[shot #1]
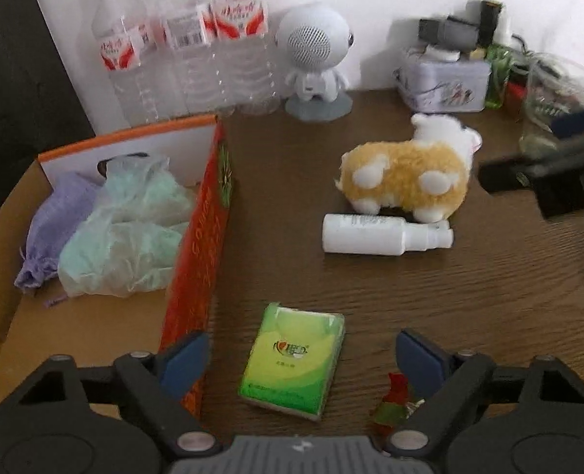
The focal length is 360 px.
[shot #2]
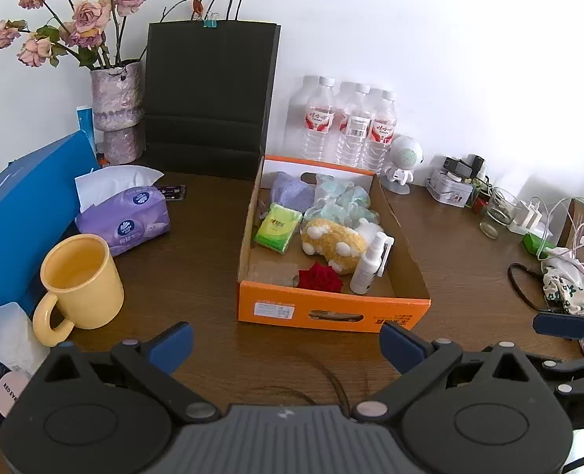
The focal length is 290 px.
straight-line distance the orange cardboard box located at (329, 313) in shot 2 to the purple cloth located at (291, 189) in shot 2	259 millimeters
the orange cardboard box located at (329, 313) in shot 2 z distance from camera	324 millimeters
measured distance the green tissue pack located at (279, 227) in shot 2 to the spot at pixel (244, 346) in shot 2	187 millimeters
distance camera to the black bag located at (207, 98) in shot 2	504 millimeters
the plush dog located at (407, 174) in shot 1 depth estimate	264 millimeters
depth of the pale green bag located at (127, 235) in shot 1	259 millimeters
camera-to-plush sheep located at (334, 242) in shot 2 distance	410 millimeters
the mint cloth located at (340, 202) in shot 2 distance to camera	506 millimeters
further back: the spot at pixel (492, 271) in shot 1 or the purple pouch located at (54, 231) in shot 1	the purple pouch located at (54, 231) in shot 1
